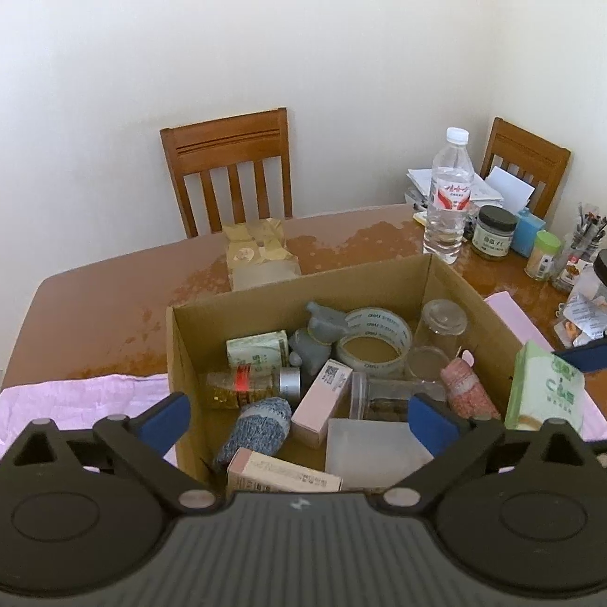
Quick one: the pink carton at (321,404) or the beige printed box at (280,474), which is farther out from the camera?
the pink carton
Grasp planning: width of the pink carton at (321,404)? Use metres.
0.032 m
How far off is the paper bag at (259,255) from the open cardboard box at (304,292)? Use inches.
5.4 in
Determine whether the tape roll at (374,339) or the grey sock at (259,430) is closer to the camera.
the grey sock
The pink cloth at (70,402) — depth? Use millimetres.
344 mm
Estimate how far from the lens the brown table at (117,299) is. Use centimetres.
49.2 cm
